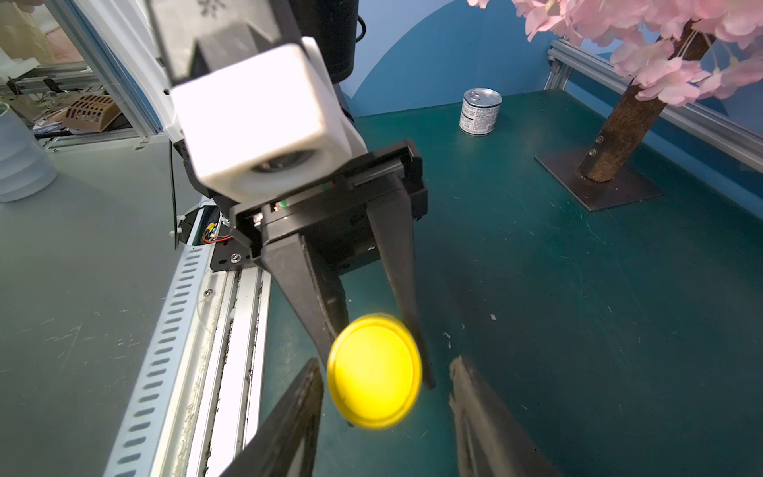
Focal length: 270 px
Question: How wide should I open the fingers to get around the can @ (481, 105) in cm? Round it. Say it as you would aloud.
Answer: seven centimetres

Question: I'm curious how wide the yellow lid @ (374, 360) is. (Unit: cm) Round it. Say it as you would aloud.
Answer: three centimetres

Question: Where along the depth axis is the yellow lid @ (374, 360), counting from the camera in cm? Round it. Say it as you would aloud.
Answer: nine centimetres

